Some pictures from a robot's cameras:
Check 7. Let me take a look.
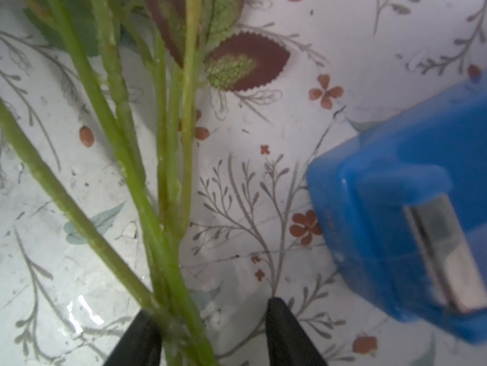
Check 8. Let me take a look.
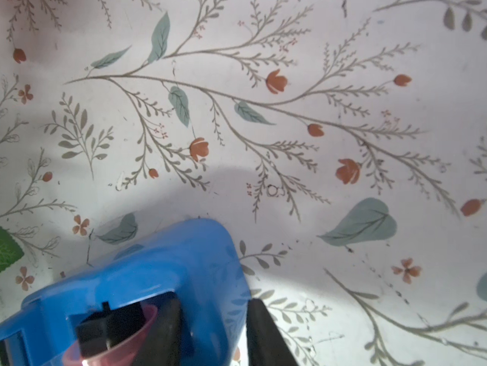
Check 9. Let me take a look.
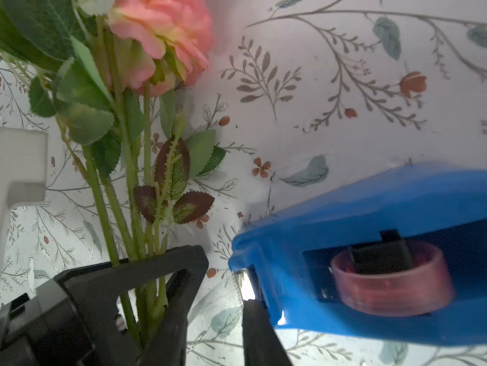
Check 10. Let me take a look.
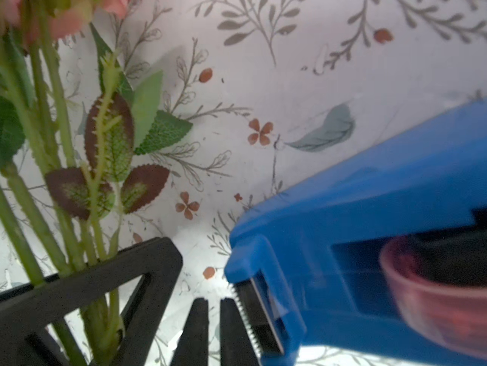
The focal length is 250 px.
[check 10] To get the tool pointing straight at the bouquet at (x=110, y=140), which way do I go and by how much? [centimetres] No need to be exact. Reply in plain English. To center the bouquet at (x=110, y=140) on the tool axis, the gripper moves 4 centimetres left and 5 centimetres up.
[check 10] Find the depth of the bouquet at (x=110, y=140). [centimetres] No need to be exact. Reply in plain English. From where the picture was taken, the bouquet at (x=110, y=140) is about 11 centimetres away.
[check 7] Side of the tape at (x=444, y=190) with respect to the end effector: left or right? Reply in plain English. The lateral correction needed for the tape at (x=444, y=190) is to the right.
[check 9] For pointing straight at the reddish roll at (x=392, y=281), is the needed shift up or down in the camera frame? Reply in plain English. In the camera picture, the jaws need to travel toward the reddish roll at (x=392, y=281) by going up.
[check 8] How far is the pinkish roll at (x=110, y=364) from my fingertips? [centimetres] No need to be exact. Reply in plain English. Distance from the claw tips to the pinkish roll at (x=110, y=364) is estimated at 4 centimetres.
